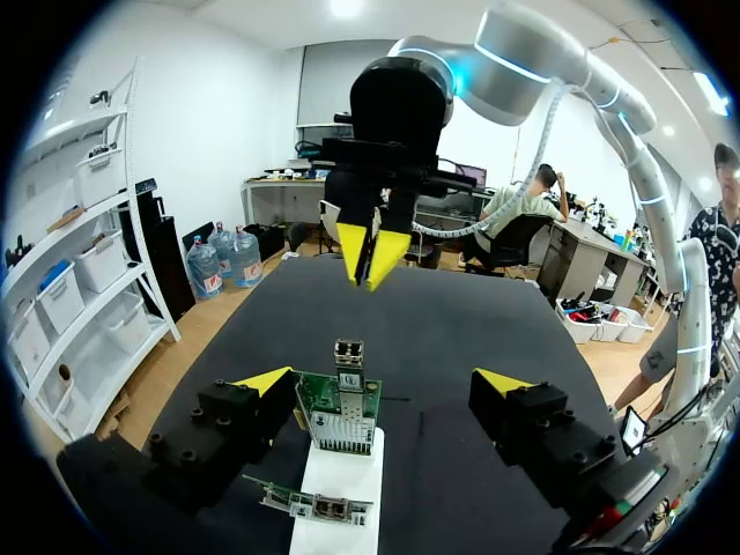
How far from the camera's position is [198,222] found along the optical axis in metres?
1.75

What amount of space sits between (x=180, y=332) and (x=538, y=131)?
406.2 centimetres

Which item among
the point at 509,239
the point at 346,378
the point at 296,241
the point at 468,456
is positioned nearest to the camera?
the point at 346,378

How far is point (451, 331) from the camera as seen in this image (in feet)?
1.35

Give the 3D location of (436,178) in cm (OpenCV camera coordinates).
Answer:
(4.4, -8.3, 17.8)

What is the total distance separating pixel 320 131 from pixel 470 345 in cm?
336.0

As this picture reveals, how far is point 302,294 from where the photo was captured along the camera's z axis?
1.560 ft

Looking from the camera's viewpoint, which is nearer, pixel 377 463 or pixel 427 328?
pixel 377 463

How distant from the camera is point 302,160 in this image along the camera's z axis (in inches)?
113.45

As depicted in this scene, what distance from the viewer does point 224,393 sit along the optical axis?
0.06m

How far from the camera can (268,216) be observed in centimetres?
294.4

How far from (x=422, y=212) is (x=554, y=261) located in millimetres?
1461

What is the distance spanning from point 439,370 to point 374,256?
0.820 feet

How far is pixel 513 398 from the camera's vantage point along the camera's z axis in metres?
0.07

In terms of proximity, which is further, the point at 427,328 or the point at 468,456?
the point at 427,328

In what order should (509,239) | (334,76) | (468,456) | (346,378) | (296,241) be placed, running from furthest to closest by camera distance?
(334,76)
(509,239)
(296,241)
(468,456)
(346,378)

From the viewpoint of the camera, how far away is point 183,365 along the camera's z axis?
1024mm

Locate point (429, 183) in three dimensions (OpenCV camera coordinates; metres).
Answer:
(0.038, -0.079, 0.179)

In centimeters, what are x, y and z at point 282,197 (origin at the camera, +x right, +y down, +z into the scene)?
(-138.2, -119.7, 306.1)

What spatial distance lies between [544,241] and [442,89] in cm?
296.6

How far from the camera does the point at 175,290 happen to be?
128.6cm

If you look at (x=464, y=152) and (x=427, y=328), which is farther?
(x=464, y=152)

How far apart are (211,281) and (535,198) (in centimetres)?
242.5
